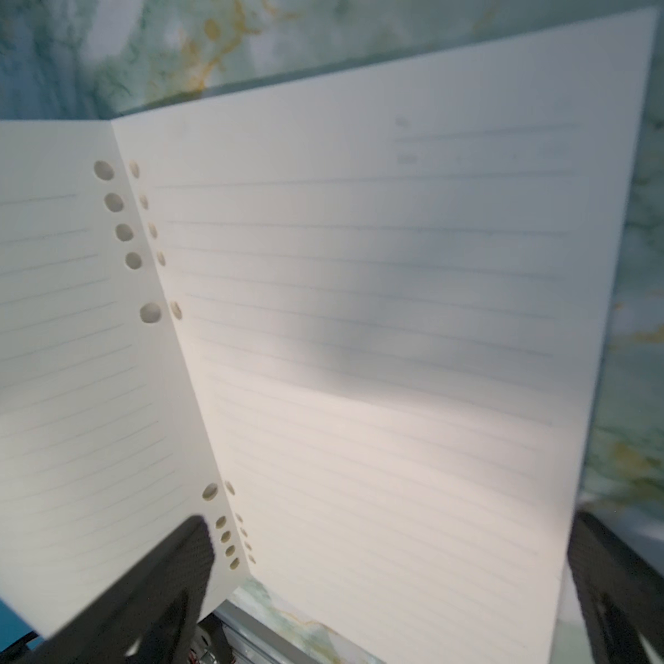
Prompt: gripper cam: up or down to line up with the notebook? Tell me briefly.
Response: Shift up, then it points at the notebook.

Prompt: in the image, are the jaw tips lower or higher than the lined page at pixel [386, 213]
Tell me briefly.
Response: The jaw tips are lower in the image.

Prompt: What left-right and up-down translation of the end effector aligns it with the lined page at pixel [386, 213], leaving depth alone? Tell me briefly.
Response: 0.2 cm right and 7.1 cm up.

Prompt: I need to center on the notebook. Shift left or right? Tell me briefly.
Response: It's left for the notebook.

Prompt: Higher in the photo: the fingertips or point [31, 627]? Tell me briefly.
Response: In the photo, the fingertips appear higher than point [31, 627].

